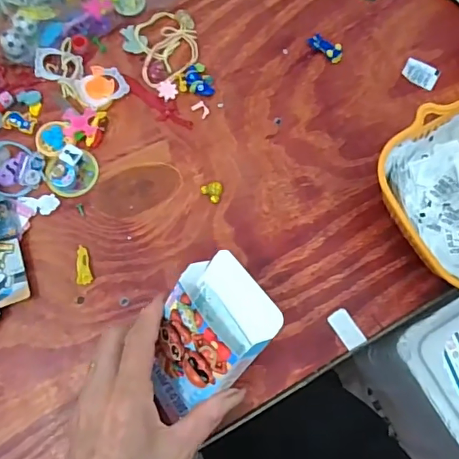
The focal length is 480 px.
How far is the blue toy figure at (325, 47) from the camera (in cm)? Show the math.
Edge pixels: (309, 37), (341, 59)
Physical size: about 3.7 cm
Size in pixels = sqrt((341 - 309)^2 + (59 - 37)^2) = 39 px
Depth = focal length * physical size / size in pixels = 480 * 3.7 / 39 = 45.5 cm
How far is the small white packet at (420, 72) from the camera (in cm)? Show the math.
Edge pixels: (404, 66), (436, 82)
Physical size: about 3.4 cm
Size in pixels = sqrt((436 - 404)^2 + (82 - 66)^2) = 36 px
Depth = focal length * physical size / size in pixels = 480 * 3.4 / 36 = 45.3 cm
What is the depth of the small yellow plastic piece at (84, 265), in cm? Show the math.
Edge pixels: (82, 245), (83, 285)
Physical size: about 3.3 cm
Size in pixels = sqrt((83 - 82)^2 + (285 - 245)^2) = 40 px
Depth = focal length * physical size / size in pixels = 480 * 3.3 / 40 = 39.6 cm
